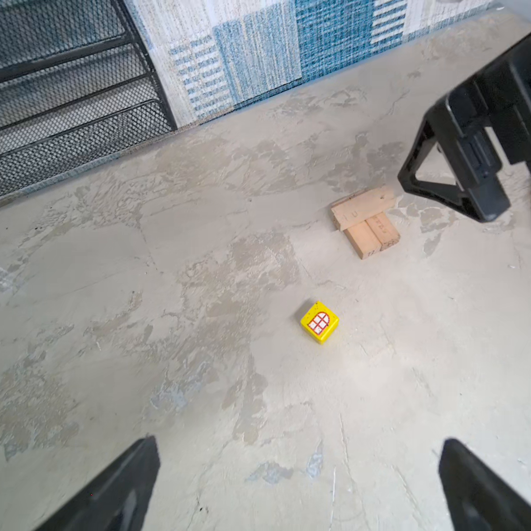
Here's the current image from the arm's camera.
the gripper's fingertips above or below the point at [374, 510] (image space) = Above.
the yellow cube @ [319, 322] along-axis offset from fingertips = 179 millimetres.
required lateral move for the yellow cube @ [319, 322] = Right.
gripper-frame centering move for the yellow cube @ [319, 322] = 23 millimetres to the right; 103 millimetres down.
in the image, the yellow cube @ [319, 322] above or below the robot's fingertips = Above.
